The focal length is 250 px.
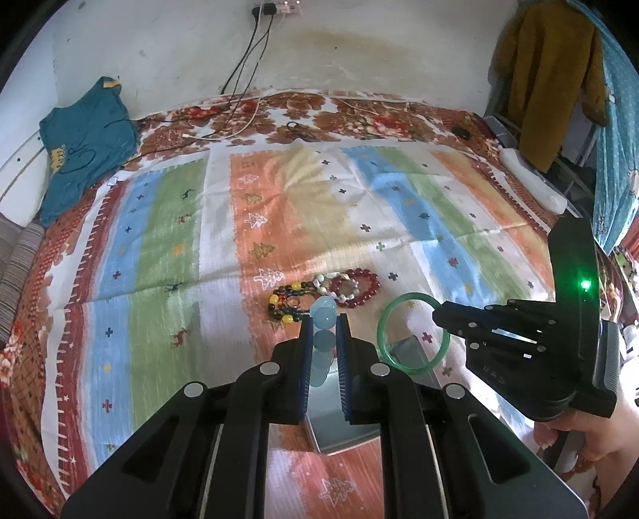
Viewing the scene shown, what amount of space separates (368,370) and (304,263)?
0.973ft

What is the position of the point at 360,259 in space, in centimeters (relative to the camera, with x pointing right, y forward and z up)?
(5.8, 39.3, 0.7)

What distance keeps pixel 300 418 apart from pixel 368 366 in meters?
0.03

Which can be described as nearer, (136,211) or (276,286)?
(276,286)

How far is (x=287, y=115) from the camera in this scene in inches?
28.38

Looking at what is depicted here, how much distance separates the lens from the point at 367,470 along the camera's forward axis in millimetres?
198

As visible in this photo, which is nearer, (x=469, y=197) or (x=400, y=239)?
(x=400, y=239)

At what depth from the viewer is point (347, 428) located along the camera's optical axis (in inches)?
9.20

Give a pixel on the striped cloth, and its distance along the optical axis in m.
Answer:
[167,224], 0.393 m

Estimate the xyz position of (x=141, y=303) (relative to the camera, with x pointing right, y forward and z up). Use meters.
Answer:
(-0.271, 0.288, -0.059)

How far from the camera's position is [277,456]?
0.652 feet

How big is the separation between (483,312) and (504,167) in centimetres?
102.8

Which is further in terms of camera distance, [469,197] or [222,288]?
[469,197]

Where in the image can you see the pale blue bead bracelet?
(322, 339)

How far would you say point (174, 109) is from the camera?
2.179 feet

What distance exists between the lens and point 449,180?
0.63 meters

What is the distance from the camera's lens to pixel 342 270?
38.0 cm

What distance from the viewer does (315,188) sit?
0.50 metres

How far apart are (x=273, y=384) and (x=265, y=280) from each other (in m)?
0.28
